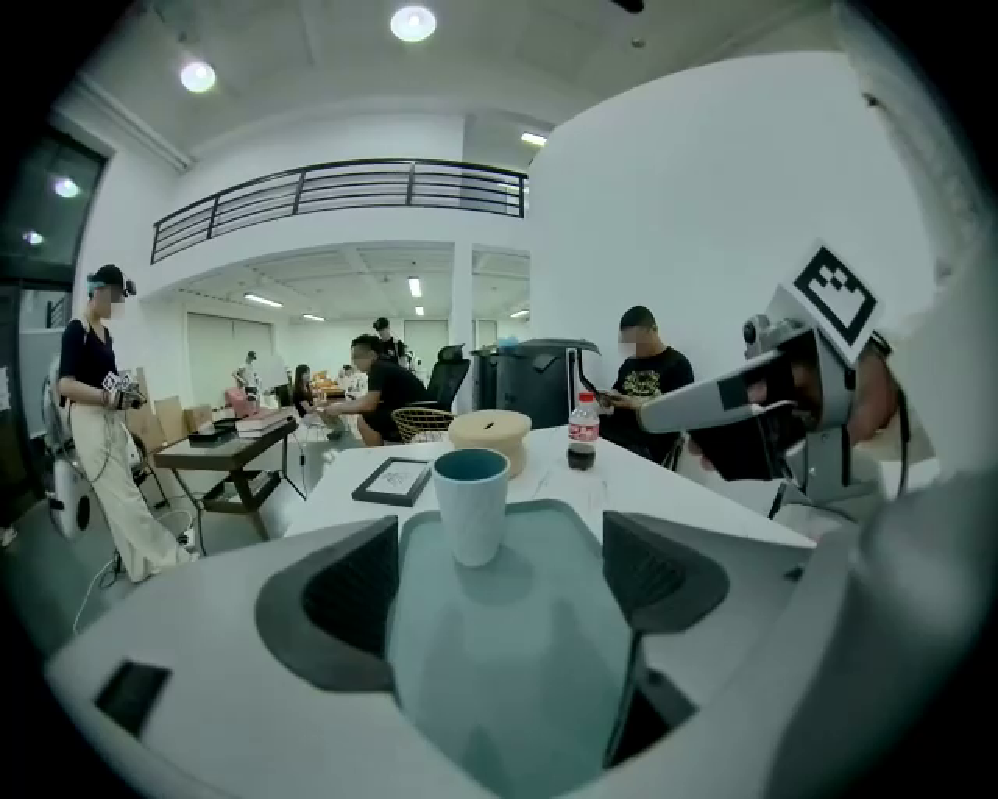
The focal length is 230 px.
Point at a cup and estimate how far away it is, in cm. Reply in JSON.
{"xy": [471, 503], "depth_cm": 20.5}
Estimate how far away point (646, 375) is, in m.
1.055
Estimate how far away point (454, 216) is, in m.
2.368
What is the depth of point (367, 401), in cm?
143.5
